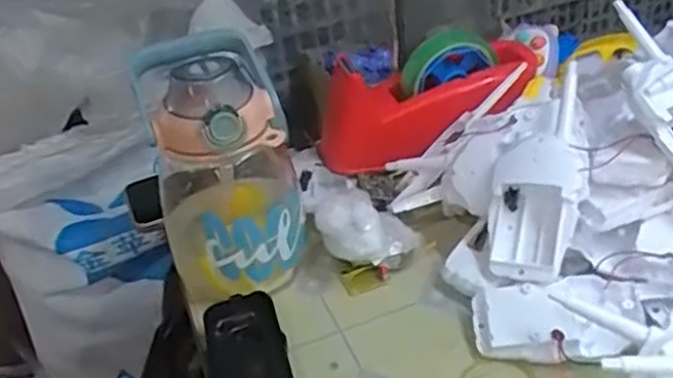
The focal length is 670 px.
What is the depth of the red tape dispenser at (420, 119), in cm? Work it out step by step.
Edges: (326, 97), (533, 77)
Actual size ≈ 18.6 cm
Size in pixels = sqrt((533 - 326)^2 + (97 - 77)^2) = 208 px
Depth = focal length * actual size / size in pixels = 670 * 18.6 / 208 = 59.9 cm
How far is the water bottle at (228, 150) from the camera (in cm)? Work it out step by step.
Edges: (183, 37), (234, 296)
Actual size ≈ 20.8 cm
Size in pixels = sqrt((234 - 183)^2 + (296 - 37)^2) = 264 px
Depth = focal length * actual size / size in pixels = 670 * 20.8 / 264 = 52.8 cm
